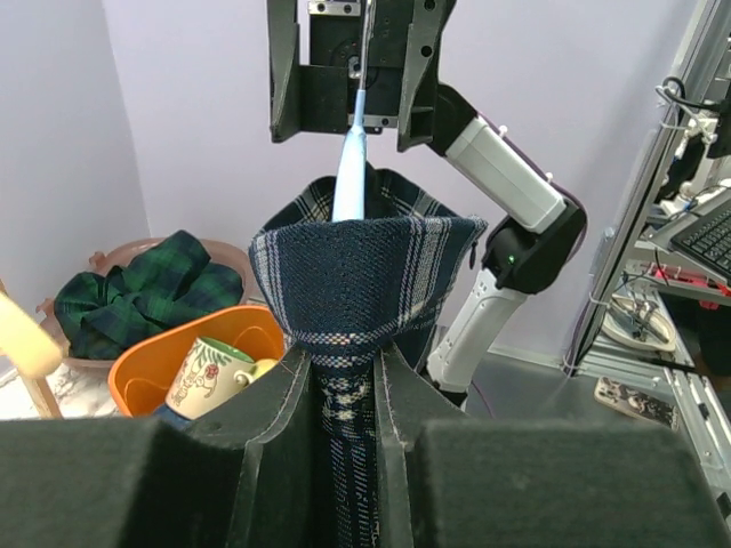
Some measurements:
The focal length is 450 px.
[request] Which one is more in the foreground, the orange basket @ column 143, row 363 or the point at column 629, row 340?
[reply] Should be the orange basket @ column 143, row 363.
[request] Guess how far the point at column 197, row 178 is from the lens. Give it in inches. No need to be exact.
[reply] About 40 inches from the camera.
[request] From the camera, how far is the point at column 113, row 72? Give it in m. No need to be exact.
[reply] 0.92 metres.
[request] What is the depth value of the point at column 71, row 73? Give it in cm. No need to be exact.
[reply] Approximately 83 centimetres.
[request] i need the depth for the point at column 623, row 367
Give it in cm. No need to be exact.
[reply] Roughly 97 centimetres.
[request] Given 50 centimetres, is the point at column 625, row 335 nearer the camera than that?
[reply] Nope
